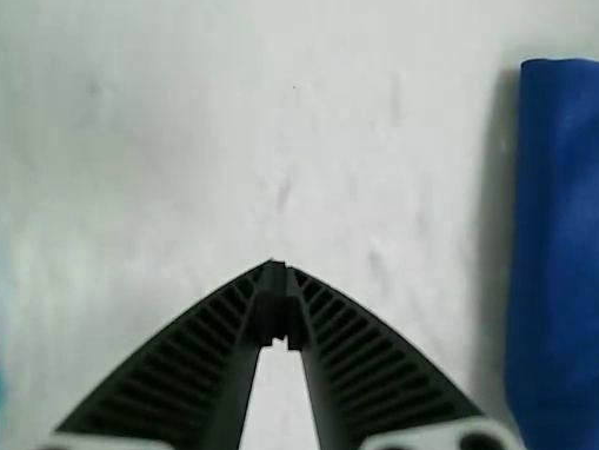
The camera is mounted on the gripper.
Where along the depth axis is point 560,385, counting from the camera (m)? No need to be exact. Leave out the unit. 0.17
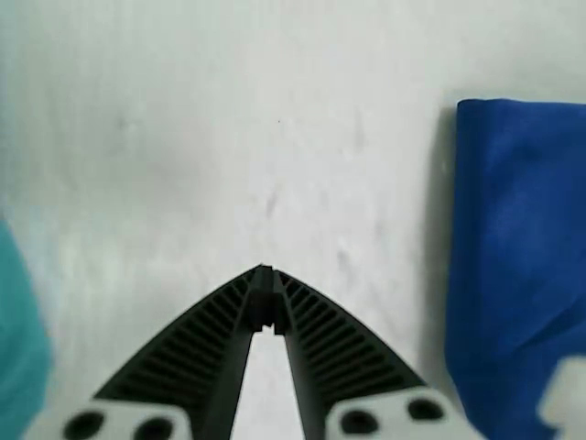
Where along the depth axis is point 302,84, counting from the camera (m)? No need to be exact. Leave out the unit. 0.16
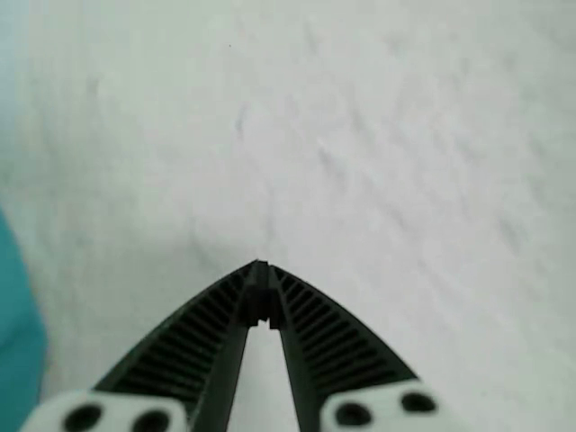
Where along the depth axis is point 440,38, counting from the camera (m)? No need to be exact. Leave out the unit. 0.16
